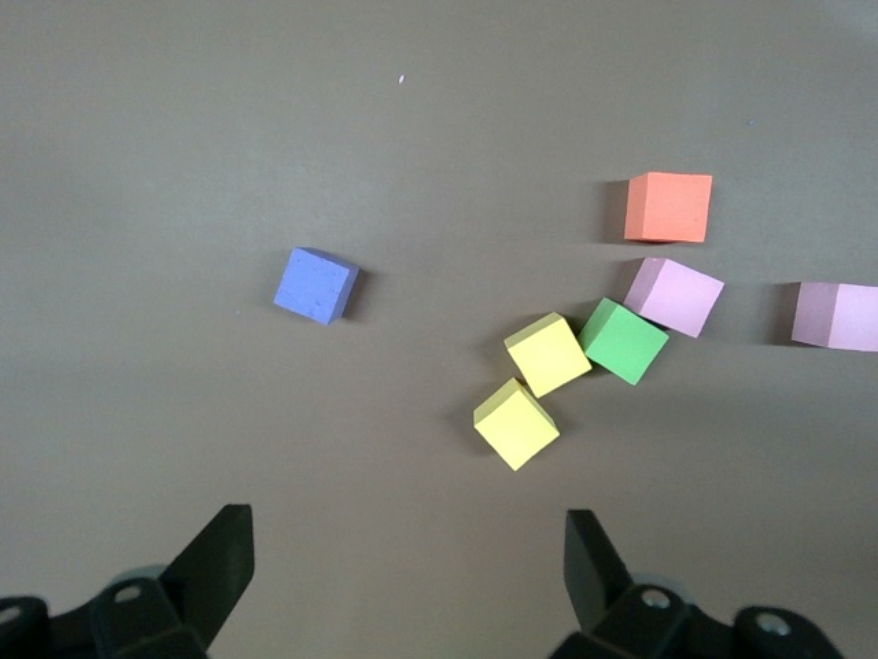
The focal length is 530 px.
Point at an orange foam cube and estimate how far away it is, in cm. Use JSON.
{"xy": [668, 205], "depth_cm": 50.1}
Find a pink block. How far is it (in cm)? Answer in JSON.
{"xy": [837, 315], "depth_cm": 50.8}
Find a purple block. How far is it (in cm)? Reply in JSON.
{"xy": [675, 295], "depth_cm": 51.2}
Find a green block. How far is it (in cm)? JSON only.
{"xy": [618, 339], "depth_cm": 52.3}
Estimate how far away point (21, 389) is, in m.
0.620
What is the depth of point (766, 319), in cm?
57.1
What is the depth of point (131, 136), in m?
0.571
